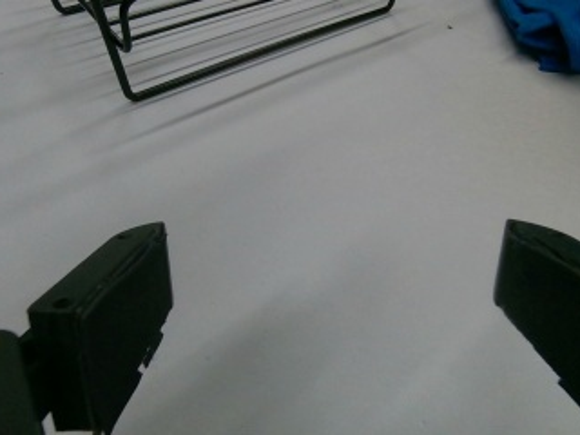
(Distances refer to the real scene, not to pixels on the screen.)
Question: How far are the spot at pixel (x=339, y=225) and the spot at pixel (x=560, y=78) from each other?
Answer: ~19.1 cm

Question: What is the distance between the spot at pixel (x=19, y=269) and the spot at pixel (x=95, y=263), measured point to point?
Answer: ~9.5 cm

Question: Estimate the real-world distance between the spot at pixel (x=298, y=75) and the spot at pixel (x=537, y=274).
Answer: ~18.2 cm

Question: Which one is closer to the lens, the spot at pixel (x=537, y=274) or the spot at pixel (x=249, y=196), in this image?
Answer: the spot at pixel (x=537, y=274)

